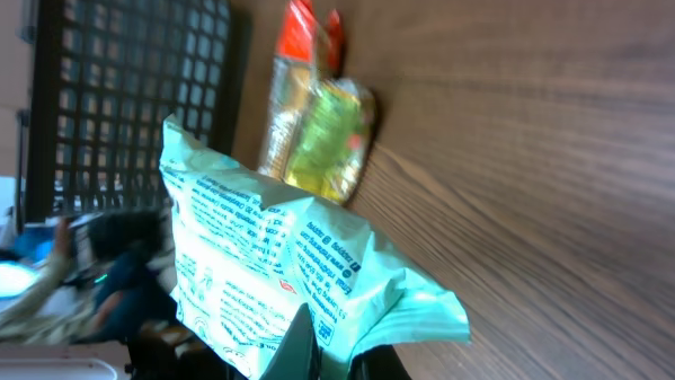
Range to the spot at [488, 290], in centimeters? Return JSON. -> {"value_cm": 26.2}
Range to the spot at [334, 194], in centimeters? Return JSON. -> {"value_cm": 36.6}
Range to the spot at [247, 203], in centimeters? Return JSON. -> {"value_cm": 10.8}
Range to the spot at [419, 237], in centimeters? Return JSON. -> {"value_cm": 31.1}
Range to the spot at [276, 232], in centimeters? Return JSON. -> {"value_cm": 10.3}
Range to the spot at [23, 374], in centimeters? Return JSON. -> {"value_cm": 37.3}
